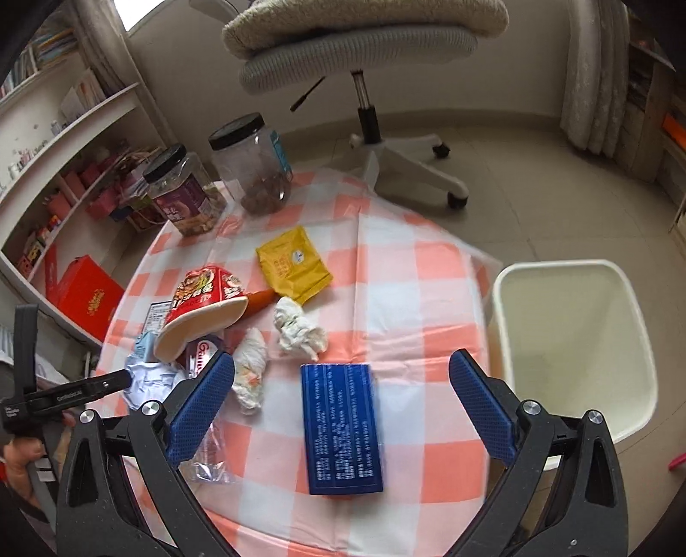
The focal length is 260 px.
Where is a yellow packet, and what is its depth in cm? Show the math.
Position in the image: (294, 269)
Edge pixels: (268, 283), (317, 253)
Size in pixels = sqrt((317 - 268)^2 + (283 - 253)^2) = 57 px
Physical size: about 7.2 cm
Depth = focal length * physical size / size in pixels = 260 * 7.2 / 57 = 32.8 cm
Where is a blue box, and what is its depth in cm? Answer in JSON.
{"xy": [341, 445], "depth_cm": 16.5}
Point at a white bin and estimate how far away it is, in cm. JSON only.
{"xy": [551, 300], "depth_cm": 26.2}
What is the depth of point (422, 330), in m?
0.25
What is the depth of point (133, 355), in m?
0.24
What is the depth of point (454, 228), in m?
0.65
